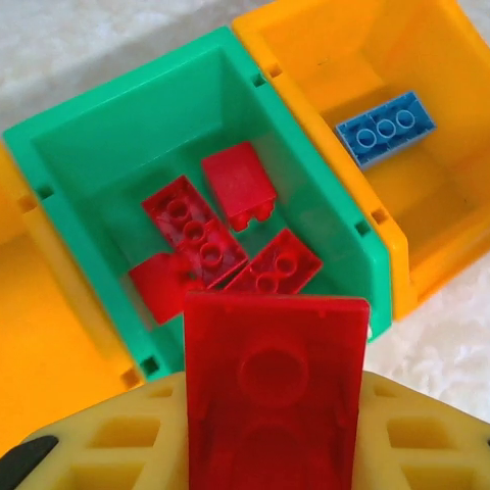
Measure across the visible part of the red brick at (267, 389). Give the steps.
True span: about 2.7 cm
Edge pixels: (187, 389), (359, 389)
Apparent span = 359 - 187 = 172 px
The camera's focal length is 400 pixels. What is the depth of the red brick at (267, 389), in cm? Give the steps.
Distance = focal length * true span / apparent span = 400 * 2.7 / 172 = 6.3 cm
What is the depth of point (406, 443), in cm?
6.7
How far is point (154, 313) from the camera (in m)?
0.197
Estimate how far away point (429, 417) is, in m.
0.069
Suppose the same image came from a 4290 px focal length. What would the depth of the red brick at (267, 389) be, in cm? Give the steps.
Distance = focal length * true span / apparent span = 4290 * 2.7 / 172 = 67.3 cm
